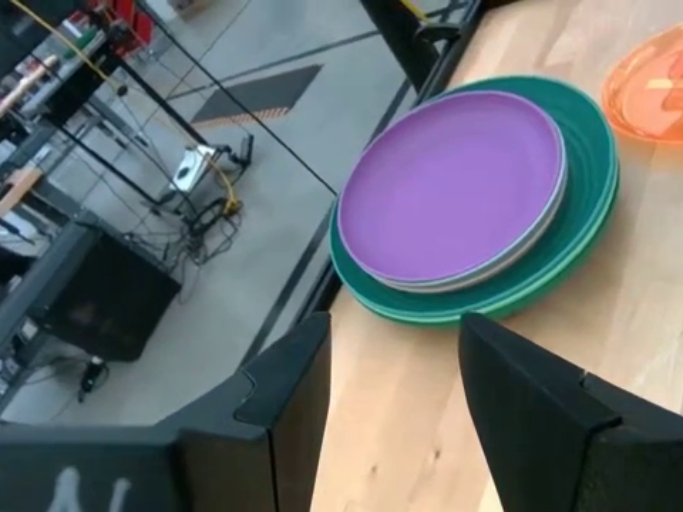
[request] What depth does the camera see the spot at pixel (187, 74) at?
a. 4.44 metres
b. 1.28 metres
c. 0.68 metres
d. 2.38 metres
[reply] a
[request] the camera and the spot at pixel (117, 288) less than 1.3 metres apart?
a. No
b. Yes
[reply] a
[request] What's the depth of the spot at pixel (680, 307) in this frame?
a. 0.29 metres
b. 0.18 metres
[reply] a
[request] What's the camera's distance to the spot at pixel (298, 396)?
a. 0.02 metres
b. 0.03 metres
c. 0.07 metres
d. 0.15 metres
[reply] c
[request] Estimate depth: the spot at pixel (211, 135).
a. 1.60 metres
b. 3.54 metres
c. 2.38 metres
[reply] b
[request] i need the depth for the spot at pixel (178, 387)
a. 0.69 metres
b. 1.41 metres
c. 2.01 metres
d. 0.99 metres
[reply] c
